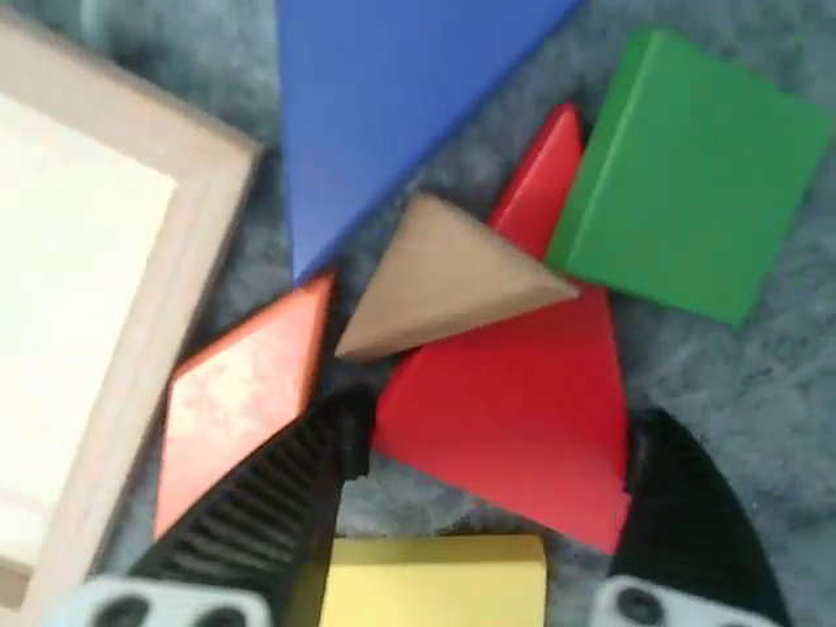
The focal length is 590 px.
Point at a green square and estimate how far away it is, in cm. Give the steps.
Position in the image: (686, 176)
Edge pixels: (645, 298), (738, 65)
Size in the image = √((738 − 645)² + (298 − 65)²) = 251 px
Physical size ≈ 3.5 cm
Distance = focal length × physical size ÷ size in the image = 590 × 3.5 ÷ 251 = 8.2 cm
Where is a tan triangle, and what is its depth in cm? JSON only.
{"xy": [444, 280], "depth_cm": 8.7}
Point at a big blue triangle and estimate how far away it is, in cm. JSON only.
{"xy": [393, 106], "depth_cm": 8.7}
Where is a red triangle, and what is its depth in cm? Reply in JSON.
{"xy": [510, 418], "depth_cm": 10.9}
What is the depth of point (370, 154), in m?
0.09
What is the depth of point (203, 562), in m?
0.08
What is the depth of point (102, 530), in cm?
11.8
